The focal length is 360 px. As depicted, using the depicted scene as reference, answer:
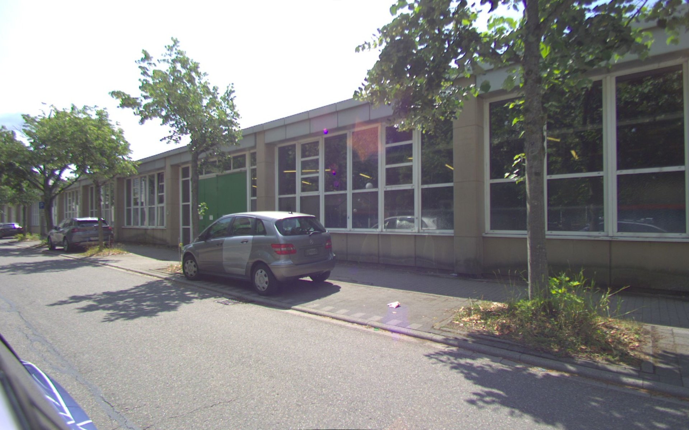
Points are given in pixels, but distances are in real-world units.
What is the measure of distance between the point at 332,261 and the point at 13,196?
1224 inches

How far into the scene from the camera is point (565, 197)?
24.1ft

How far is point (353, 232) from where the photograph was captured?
1089cm

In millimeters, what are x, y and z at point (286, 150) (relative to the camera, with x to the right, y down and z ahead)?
(-2062, -2436, 14111)

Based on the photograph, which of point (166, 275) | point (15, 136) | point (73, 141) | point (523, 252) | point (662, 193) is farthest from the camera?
point (15, 136)

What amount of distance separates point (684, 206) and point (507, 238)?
10.5ft

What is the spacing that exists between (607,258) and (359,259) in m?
5.92

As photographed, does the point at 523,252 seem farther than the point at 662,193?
Yes

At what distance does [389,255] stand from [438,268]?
4.80 feet

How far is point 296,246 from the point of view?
6.89 meters

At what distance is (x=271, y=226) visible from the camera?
6974 millimetres

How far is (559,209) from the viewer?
24.7ft

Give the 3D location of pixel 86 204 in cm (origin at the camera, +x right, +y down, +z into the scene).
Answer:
(-1985, -70, 2816)

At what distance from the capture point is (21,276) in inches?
397

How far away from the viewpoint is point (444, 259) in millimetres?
8850

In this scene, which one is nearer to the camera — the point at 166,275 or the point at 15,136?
the point at 166,275

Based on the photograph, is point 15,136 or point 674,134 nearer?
point 674,134

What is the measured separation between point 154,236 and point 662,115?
865 inches

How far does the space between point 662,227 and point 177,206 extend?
18399 mm

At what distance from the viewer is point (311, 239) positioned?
284 inches

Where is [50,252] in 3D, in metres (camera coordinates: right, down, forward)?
(-15.31, 1.99, 18.97)

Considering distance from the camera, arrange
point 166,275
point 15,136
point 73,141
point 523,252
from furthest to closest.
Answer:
1. point 15,136
2. point 73,141
3. point 166,275
4. point 523,252

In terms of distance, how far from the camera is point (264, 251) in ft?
22.5
